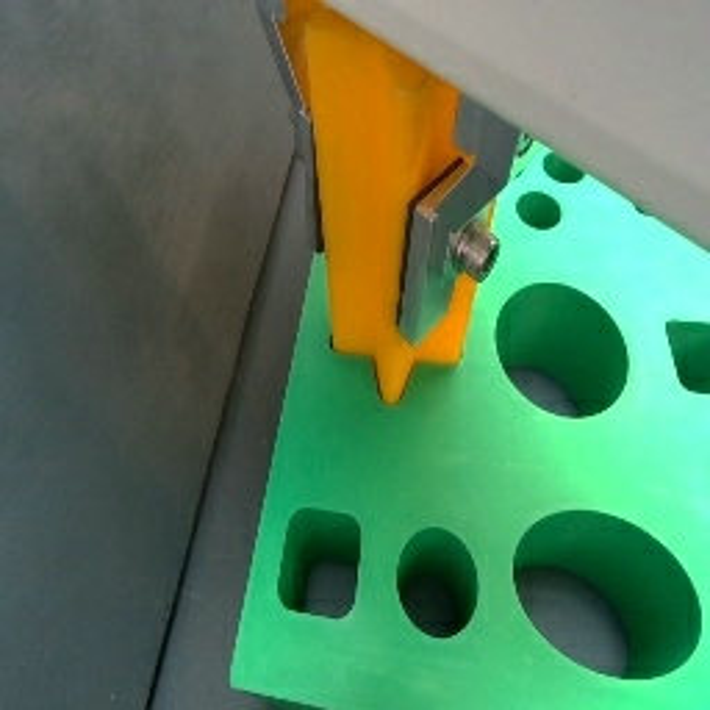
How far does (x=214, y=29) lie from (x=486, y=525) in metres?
0.30

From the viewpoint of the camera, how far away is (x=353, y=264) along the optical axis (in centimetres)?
13.7

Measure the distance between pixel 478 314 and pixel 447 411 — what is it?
38mm

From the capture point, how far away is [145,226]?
0.23 metres

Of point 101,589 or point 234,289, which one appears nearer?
point 101,589

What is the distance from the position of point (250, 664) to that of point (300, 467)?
1.88 inches

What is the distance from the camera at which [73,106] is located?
213 millimetres

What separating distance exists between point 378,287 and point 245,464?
12.1cm

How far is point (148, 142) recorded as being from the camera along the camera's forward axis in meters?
0.24

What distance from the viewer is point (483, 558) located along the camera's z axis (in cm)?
13.6

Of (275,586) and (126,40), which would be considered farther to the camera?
(126,40)

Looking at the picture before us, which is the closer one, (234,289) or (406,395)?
(406,395)

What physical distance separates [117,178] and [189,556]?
0.15 meters

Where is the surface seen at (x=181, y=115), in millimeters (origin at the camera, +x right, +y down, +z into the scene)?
(-99, -109, 259)

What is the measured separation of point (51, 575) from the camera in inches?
6.34

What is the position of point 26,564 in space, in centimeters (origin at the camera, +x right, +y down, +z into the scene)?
(-11.7, 5.6, 15.7)

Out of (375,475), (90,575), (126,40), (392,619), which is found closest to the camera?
(392,619)

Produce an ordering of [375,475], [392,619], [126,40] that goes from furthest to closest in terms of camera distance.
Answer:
[126,40] > [375,475] > [392,619]

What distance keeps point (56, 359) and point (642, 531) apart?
225mm

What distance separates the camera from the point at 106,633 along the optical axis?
0.555 feet

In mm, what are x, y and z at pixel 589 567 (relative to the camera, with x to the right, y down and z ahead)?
(97, 63, 172)

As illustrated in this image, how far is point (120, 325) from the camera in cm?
20.3

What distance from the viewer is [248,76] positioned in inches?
12.22
